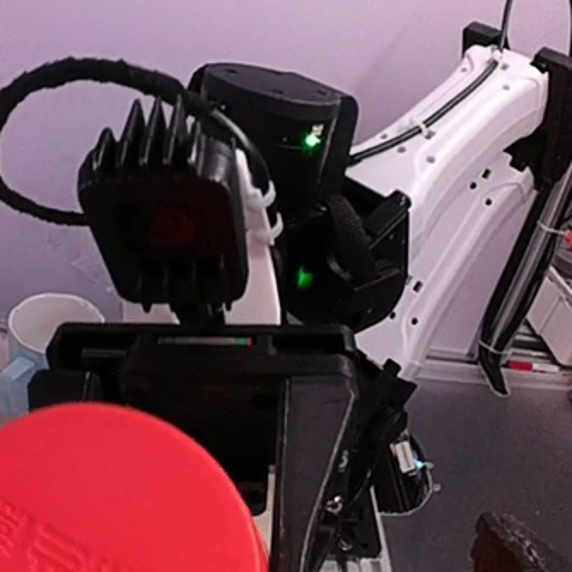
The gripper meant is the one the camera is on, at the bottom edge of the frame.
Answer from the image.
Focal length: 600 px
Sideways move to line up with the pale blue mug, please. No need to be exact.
Left 15 cm
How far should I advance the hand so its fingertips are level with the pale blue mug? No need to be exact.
38 cm
